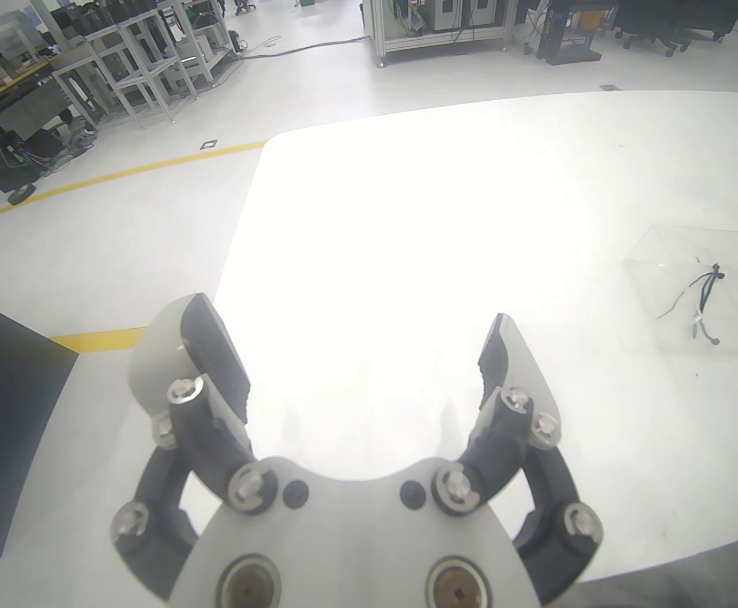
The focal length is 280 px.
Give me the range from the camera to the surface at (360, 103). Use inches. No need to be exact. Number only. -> 84
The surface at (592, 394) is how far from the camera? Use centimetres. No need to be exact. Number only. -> 19
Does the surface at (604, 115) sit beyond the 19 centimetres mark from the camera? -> Yes.
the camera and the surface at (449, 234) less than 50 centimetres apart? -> Yes.
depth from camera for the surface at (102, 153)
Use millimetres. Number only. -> 2385
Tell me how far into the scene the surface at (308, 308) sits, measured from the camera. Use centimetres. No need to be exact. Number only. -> 26
